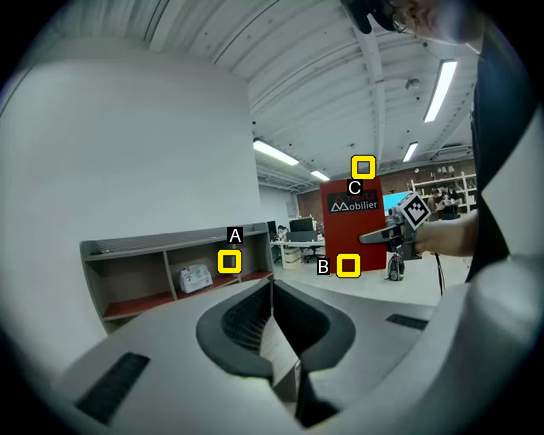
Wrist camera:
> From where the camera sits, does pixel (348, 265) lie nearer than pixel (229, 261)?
Yes.
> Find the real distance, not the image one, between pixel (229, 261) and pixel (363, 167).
504.9 centimetres.
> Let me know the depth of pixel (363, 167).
378.4 centimetres.
